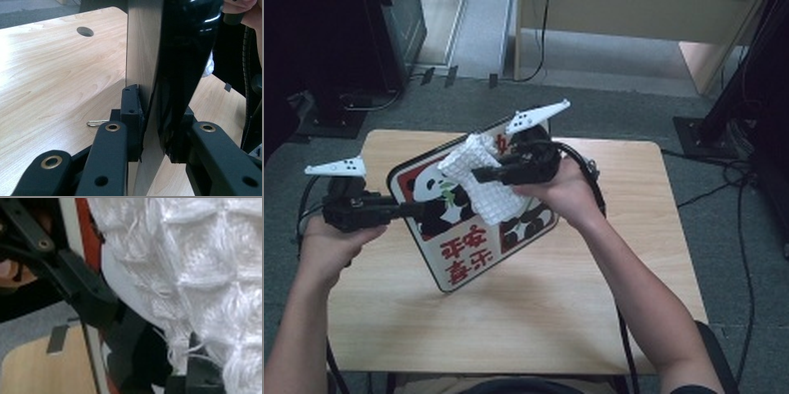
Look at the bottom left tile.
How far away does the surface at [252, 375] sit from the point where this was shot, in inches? approximately 2.7 inches
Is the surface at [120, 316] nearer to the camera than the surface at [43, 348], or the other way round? the surface at [120, 316]
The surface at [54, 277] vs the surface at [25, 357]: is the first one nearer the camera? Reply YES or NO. YES
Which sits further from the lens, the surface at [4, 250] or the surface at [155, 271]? the surface at [4, 250]
